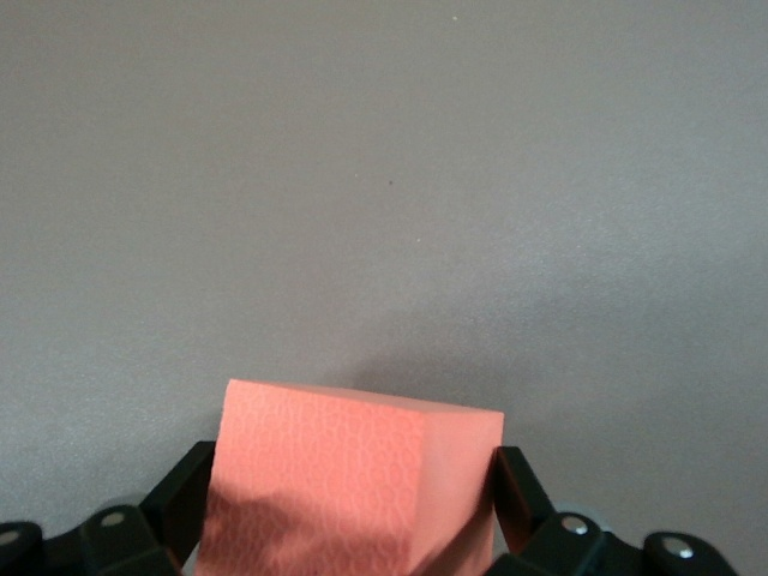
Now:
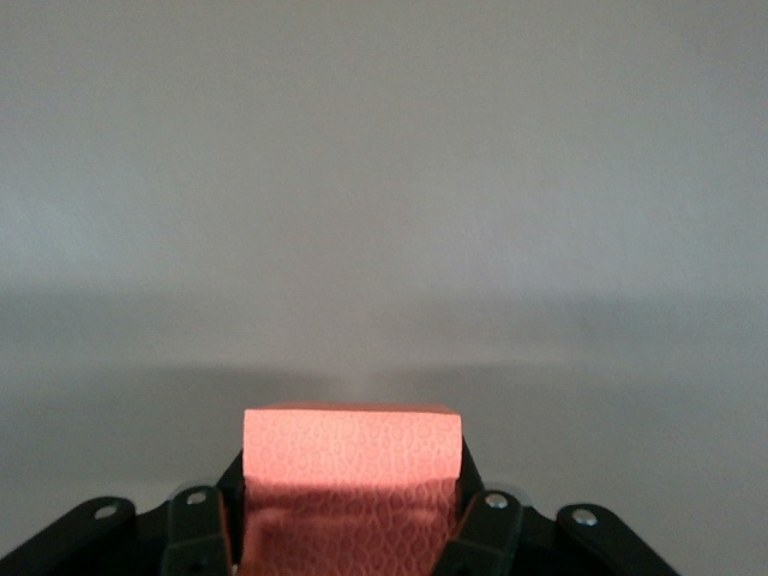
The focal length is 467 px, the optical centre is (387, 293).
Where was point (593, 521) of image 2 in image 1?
on the gripper
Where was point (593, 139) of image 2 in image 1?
[523, 125]
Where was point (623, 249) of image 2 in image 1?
[633, 249]
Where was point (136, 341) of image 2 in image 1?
out of view
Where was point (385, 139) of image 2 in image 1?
[238, 232]
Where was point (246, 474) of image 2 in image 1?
on the gripper
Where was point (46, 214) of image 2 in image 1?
out of view
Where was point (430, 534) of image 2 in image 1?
moved
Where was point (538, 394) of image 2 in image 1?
[610, 513]
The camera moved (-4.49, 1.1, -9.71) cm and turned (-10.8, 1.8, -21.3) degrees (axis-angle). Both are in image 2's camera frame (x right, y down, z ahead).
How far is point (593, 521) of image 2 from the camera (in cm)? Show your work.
Same point in image 1: it moves with the camera, so can't triangulate
Estimated depth ≈ 10.3 cm
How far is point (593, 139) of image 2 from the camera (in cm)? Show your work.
Same point in image 1: (523, 125)
Lens distortion: small
Corrected for the turn = (523, 125) rotated by (10.8, -1.8, 21.3) degrees = (589, 87)
Shift in y = 87 − 139 = -52 px
Pixels from centre = 87 − 293 = -206 px
Depth = (focal length × move down − pixels from centre × move ahead) / shift = (467 × 1.1 − (-206) × (-9.71)) / (-52) = (513.7 − 2000.26) / (-52) = -1486.56 / (-52) = 28.6 cm
